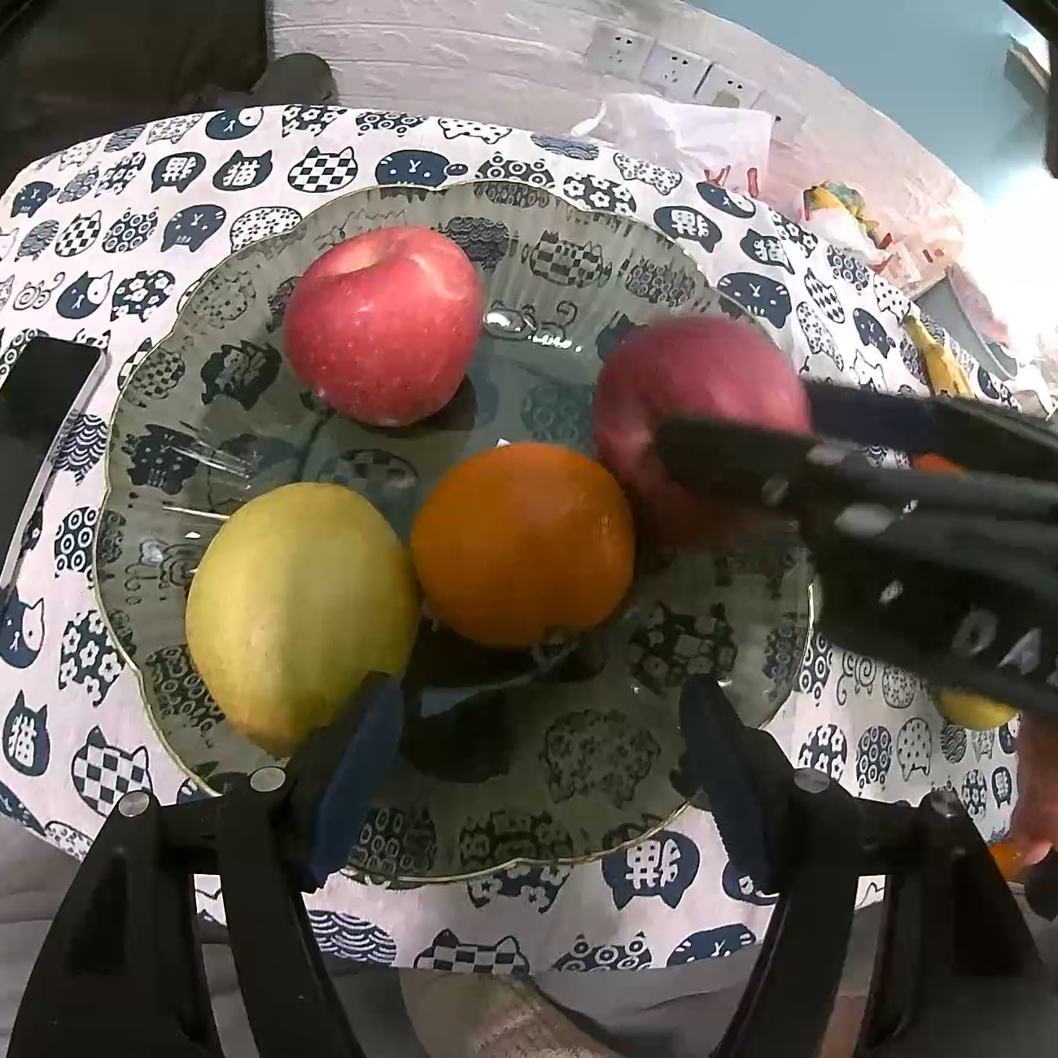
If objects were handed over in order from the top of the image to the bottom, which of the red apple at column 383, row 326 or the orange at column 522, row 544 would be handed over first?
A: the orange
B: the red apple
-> B: the red apple
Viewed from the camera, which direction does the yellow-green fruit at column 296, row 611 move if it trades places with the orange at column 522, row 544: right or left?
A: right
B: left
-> A: right
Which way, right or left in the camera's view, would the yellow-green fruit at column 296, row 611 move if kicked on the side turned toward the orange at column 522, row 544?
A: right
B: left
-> B: left
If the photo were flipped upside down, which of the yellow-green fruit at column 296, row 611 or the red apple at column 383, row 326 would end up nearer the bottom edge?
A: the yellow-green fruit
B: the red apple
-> B: the red apple
